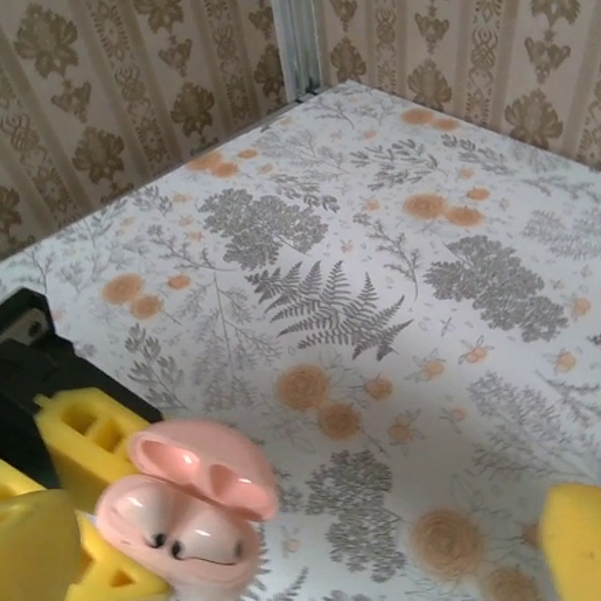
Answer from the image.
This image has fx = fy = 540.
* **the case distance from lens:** 149 mm
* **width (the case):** 41 mm
